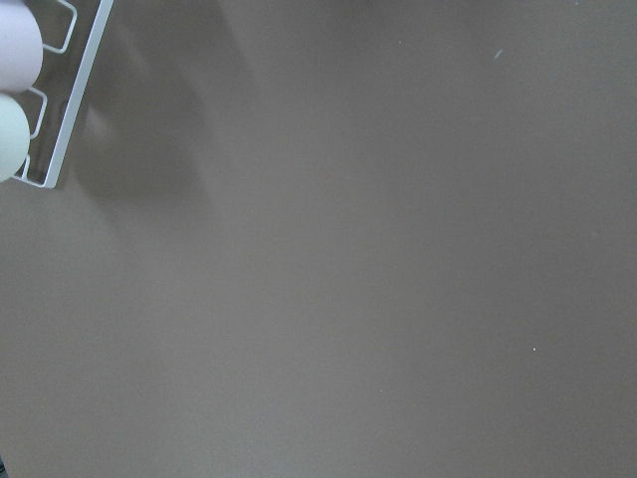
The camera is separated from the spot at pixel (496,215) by 38.7 centimetres.
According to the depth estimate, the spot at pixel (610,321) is 37.5 centimetres from the camera.
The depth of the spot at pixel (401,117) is 39.7 centimetres.
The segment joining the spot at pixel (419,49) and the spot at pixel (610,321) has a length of 27.4 centimetres.
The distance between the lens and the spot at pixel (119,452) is 44.6 centimetres.
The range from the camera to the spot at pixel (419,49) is 39.3 centimetres.
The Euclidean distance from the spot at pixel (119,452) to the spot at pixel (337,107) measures 38.5 centimetres.
